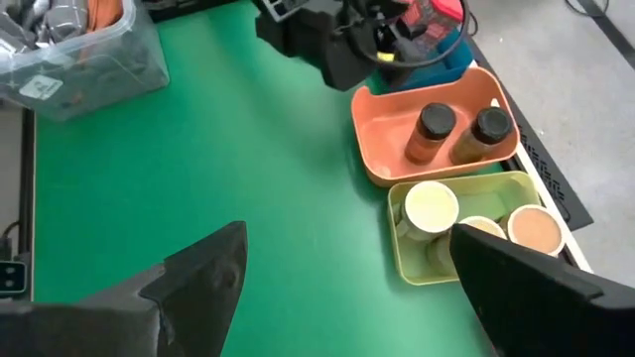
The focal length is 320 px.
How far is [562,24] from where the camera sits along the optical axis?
63.11 inches

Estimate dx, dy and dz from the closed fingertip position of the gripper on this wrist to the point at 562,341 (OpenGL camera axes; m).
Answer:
(0.038, -0.015, 0.045)

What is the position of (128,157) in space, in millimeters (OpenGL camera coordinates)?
(-321, 36, -528)

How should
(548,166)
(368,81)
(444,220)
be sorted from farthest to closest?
(548,166) → (368,81) → (444,220)

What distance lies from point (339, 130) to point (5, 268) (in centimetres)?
50.8

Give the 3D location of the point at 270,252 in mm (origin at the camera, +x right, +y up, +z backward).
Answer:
(-76, -106, -464)

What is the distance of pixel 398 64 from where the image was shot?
349 mm

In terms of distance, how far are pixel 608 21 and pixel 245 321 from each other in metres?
2.152

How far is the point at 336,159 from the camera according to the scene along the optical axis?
508 millimetres

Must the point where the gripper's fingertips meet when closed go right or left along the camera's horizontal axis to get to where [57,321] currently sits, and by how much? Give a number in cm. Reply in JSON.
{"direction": "left", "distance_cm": 4.2}

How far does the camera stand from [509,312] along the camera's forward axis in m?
0.079

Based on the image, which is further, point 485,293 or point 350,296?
point 350,296

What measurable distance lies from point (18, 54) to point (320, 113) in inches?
17.78

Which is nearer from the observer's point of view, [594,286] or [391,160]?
[594,286]

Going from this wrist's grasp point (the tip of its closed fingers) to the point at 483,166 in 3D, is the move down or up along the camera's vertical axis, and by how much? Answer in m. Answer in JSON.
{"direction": "up", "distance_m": 0.035}

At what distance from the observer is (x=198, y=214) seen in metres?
0.488

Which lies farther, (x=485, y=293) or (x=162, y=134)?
(x=162, y=134)

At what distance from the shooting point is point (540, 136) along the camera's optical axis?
1.403 meters

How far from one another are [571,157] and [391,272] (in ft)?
4.439

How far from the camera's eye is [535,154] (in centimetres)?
78.0

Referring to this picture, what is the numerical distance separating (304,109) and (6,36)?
44.3 centimetres

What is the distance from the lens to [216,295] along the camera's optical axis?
3.15 inches

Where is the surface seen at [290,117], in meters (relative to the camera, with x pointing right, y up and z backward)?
(-0.055, 0.102, -0.537)

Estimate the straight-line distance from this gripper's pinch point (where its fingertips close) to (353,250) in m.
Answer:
0.361

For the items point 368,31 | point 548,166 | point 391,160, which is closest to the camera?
point 368,31

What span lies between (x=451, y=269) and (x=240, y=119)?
0.391 metres

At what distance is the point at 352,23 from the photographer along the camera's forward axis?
0.941 feet
